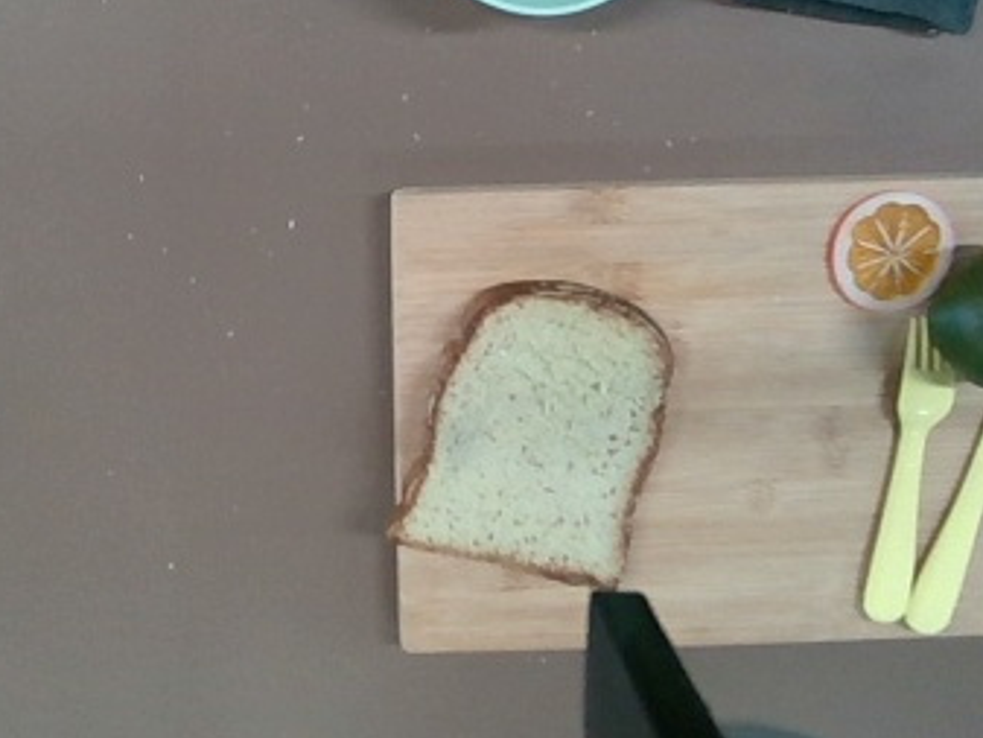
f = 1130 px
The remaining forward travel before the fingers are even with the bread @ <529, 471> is 0.361 m.
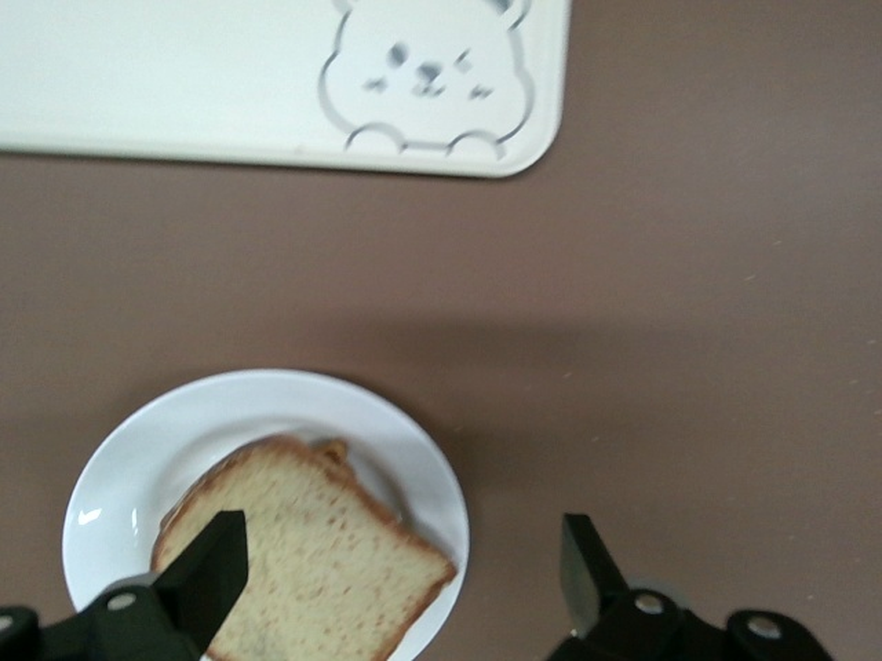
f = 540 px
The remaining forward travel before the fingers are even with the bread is 0.114 m.
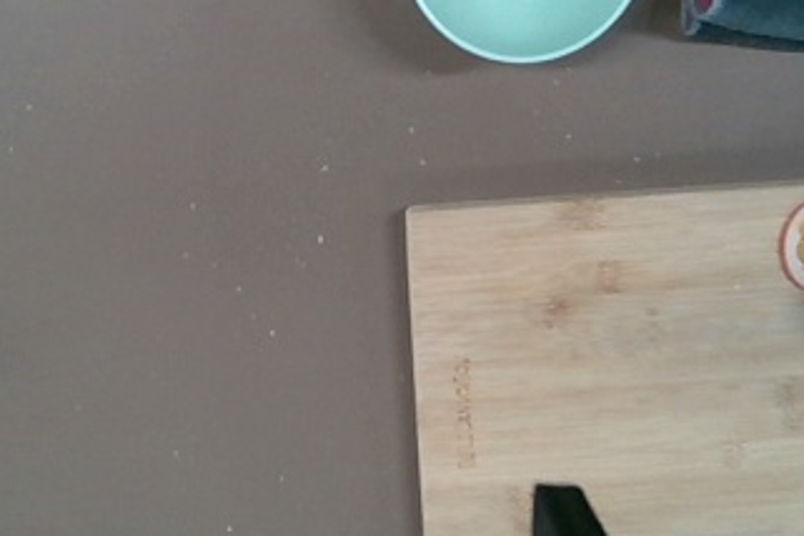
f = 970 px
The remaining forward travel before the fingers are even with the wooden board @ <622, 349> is 0.371 m.
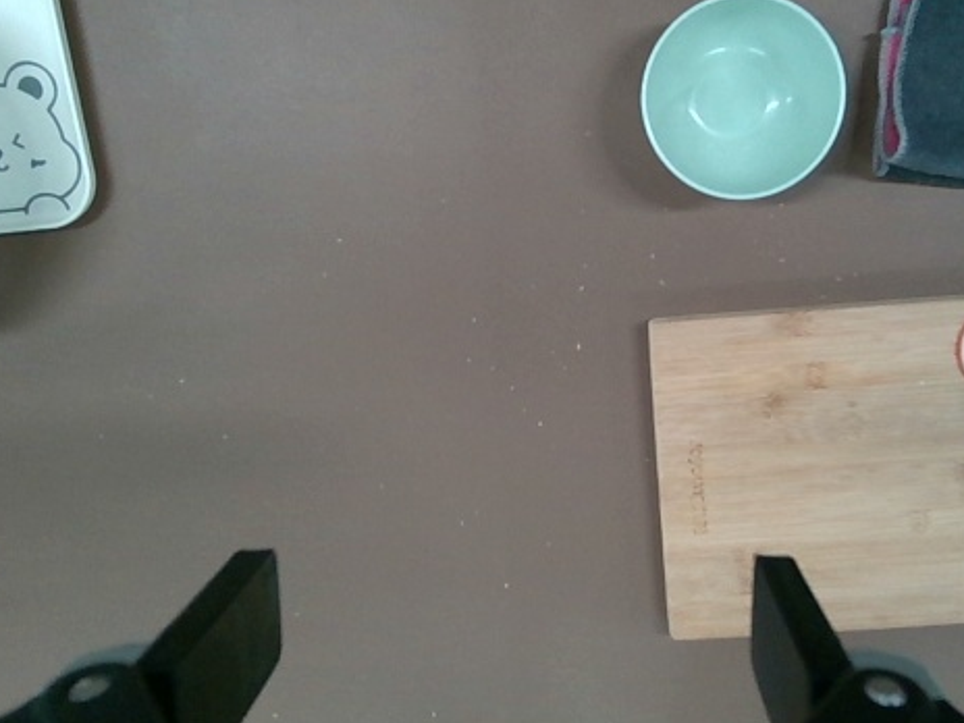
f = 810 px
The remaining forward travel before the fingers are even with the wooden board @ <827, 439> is 0.376 m.
